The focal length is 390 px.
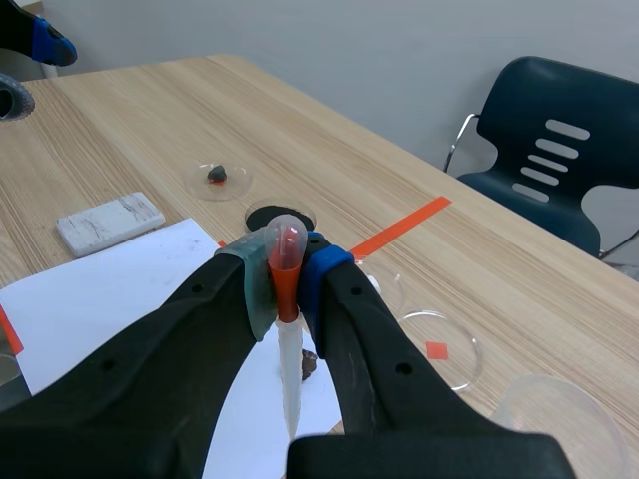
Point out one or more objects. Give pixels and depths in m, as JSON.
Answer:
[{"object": "dropper", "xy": [288, 349], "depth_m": 0.124}]

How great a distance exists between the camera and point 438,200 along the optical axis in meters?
0.592

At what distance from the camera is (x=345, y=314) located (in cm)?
8.2

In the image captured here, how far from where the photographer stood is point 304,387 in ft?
1.134

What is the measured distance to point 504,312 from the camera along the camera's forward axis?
44.1cm

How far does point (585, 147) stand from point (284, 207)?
93.5cm

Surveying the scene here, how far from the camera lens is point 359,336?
0.074 m

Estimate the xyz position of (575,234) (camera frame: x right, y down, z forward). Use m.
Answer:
(0.709, -0.010, 1.097)

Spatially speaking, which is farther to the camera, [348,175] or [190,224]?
[348,175]

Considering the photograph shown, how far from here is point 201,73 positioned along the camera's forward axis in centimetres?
83.6

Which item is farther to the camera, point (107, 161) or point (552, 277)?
point (107, 161)

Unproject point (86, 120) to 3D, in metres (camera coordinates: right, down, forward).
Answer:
(-0.393, -0.192, 0.633)

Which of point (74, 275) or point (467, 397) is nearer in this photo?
point (467, 397)

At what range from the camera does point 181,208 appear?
50.2 cm

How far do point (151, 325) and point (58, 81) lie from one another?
86.0 cm

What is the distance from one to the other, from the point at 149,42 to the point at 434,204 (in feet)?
3.825

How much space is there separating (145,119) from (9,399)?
0.489 m

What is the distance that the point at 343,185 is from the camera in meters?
0.590
